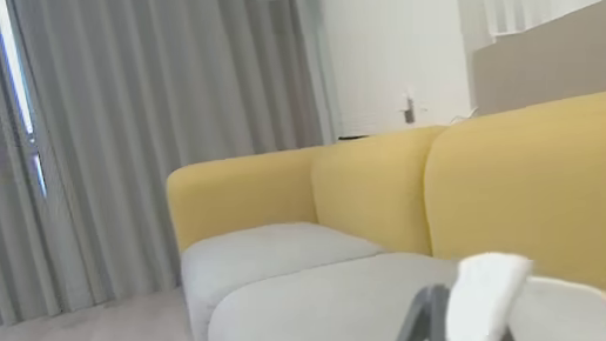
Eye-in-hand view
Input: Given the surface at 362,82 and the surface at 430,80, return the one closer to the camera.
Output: surface at 430,80
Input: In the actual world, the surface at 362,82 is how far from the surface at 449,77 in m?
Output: 0.86
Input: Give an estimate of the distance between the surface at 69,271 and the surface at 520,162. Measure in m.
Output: 2.85
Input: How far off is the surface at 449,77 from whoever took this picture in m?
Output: 1.92
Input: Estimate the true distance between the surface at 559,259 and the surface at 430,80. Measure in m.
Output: 1.19
